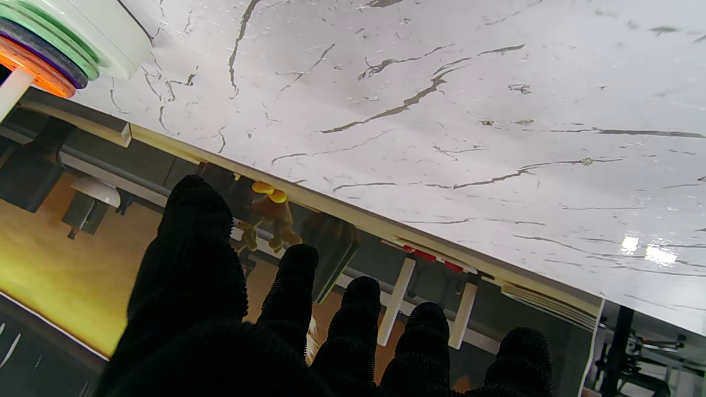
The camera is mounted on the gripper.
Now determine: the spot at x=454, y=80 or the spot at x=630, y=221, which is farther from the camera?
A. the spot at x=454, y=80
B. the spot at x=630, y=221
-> B.
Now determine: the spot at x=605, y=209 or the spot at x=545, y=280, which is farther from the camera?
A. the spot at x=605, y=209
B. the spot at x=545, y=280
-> B.
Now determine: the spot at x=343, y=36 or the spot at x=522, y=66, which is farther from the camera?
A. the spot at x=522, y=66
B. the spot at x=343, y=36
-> B.
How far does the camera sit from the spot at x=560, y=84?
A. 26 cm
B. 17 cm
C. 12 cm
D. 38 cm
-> C.
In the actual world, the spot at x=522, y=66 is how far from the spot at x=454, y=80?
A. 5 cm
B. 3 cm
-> B.
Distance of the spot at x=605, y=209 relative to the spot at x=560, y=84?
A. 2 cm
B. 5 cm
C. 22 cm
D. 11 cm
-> D.
